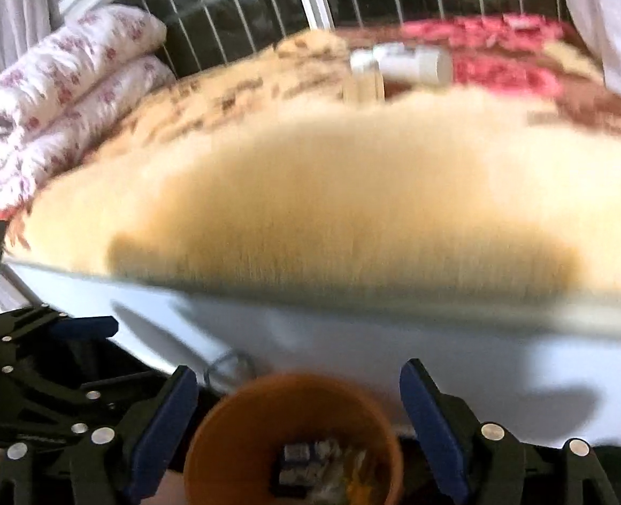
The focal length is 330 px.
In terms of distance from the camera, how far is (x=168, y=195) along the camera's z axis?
227mm

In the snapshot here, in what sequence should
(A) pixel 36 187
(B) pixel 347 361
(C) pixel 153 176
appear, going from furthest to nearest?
(A) pixel 36 187, (B) pixel 347 361, (C) pixel 153 176

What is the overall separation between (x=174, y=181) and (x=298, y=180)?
112 mm

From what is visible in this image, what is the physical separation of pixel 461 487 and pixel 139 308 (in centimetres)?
44.2

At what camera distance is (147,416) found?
0.250 ft

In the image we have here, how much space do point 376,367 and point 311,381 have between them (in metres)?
0.090

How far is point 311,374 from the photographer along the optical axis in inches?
14.08

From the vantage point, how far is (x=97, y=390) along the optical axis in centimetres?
14.6

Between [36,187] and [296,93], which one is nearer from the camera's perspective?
[296,93]

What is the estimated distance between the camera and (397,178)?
0.165 m

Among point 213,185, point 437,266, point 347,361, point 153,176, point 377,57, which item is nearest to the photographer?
point 437,266

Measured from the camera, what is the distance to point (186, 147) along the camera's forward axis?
30.4 cm

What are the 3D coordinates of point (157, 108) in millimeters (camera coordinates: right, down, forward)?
(-296, -291, 557)

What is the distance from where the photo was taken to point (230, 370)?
1.491ft

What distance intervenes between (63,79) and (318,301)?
706 mm

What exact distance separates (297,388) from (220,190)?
0.266m

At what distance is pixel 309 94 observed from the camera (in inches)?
15.47

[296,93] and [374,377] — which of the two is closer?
[374,377]

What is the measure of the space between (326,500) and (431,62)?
610 mm

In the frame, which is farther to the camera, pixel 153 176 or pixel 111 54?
pixel 111 54

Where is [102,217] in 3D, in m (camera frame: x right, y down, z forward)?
(-0.190, -0.037, 0.258)

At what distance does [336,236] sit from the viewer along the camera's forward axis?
165 millimetres

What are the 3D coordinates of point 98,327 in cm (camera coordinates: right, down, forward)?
(-17.5, 5.8, 22.6)
